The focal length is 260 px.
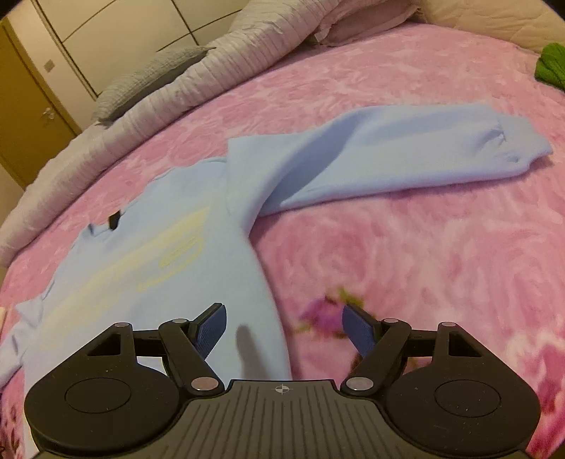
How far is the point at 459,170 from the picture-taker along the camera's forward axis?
188 millimetres

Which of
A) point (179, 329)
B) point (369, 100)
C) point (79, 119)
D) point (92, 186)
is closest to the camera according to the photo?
point (179, 329)

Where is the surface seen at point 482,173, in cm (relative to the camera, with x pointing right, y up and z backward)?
(17.8, 6.3, -17.7)

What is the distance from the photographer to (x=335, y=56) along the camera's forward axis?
522 mm

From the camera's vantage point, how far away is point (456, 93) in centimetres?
28.4

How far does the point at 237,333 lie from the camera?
176 mm

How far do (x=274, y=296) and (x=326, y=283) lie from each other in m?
0.04

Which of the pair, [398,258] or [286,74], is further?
[286,74]

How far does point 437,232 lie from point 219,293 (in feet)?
0.58

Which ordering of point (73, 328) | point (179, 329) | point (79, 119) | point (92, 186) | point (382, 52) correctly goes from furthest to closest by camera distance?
point (79, 119)
point (92, 186)
point (382, 52)
point (73, 328)
point (179, 329)

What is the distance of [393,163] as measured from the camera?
0.22 meters

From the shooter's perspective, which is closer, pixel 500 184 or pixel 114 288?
pixel 500 184

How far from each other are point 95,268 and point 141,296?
16.9 cm

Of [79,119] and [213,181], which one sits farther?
[79,119]

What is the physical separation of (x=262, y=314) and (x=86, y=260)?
0.38 m

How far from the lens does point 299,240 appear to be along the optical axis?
0.22m

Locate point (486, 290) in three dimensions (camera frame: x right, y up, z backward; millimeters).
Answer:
(134, -30, -132)

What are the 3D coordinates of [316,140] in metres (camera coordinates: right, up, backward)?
(0.035, 0.106, -0.250)

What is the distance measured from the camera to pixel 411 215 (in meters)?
0.19

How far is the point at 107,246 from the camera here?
0.36 metres

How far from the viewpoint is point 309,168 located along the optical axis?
24.8cm

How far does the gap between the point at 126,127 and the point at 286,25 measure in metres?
0.50

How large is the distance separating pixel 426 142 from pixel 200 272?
25.5 centimetres
